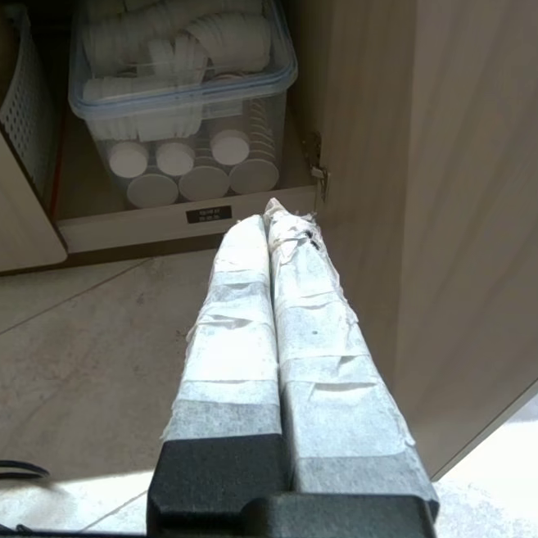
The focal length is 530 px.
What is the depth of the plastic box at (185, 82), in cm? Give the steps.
Actual size: about 29.7 cm
Opposite edges: (70, 99), (297, 66)
Size in pixels = sqrt((297 - 70)^2 + (99 - 66)^2) = 229 px
Distance from the camera = focal length * actual size / size in pixels = 530 * 29.7 / 229 = 68.7 cm
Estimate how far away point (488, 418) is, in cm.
41.7
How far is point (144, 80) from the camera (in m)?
0.716
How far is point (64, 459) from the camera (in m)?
0.721
